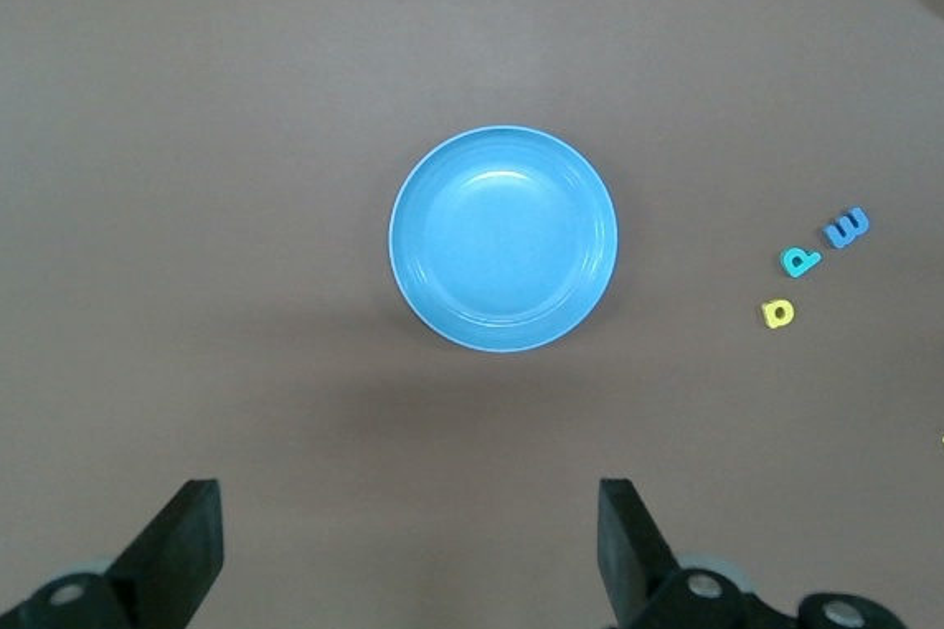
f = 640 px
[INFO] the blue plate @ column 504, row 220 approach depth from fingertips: 41.0 centimetres
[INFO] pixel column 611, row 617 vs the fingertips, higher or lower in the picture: Lower
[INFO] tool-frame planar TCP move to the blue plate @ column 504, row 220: Right 5.5 centimetres, up 5.4 centimetres
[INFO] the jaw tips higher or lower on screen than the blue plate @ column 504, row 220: Lower
